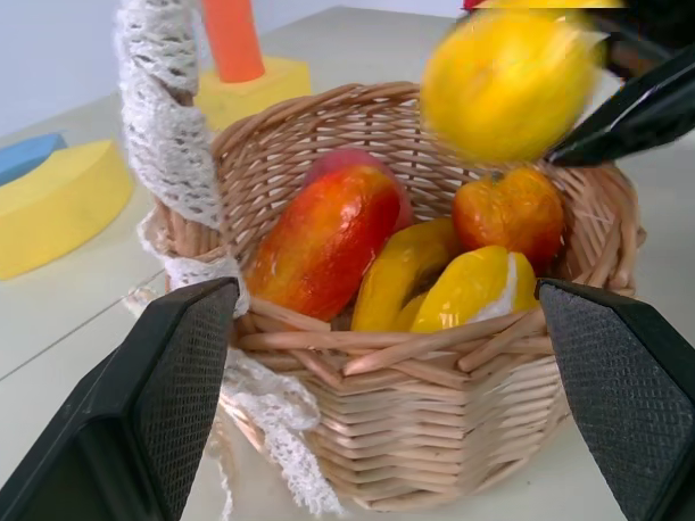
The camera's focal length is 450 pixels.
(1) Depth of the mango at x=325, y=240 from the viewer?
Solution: 208 millimetres
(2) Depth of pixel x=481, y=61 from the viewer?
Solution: 133 millimetres
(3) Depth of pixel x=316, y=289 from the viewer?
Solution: 210 millimetres
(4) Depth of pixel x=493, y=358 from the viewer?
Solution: 125 millimetres
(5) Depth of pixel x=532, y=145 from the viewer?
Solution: 141 millimetres
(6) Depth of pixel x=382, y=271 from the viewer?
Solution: 229 millimetres
